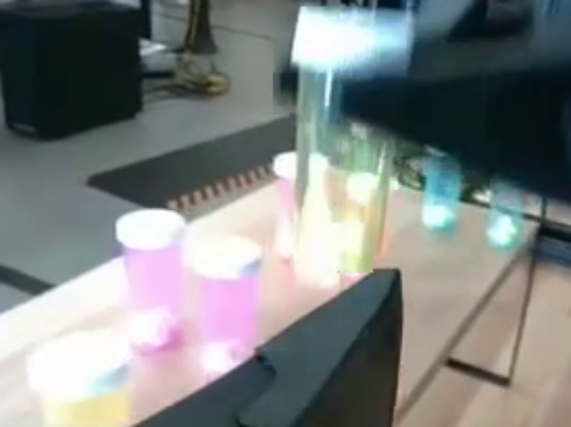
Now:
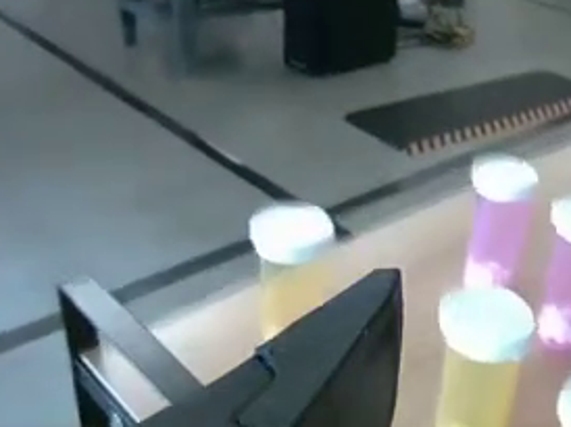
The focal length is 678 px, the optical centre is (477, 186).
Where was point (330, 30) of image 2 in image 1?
[60, 87]
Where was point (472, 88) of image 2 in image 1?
[232, 136]
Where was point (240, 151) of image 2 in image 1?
out of view
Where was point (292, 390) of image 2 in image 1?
on the gripper
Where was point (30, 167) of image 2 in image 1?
out of view
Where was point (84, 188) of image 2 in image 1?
out of view
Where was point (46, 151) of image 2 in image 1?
out of view
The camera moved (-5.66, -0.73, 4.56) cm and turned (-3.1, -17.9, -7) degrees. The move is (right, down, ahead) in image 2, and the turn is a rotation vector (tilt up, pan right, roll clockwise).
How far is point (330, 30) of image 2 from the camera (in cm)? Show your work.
Same point in image 1: (60, 87)
Lens distortion: small
Without the rotation = (60, 87) rotated by (3.1, 17.9, 7) degrees = (324, 31)
Parallax in x = 324 - 330 = -6 px, too small to triangulate
Estimated depth ≈ 331.9 cm
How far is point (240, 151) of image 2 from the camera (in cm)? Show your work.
Same point in image 1: out of view, so can't triangulate
Estimated depth ≈ 255.3 cm
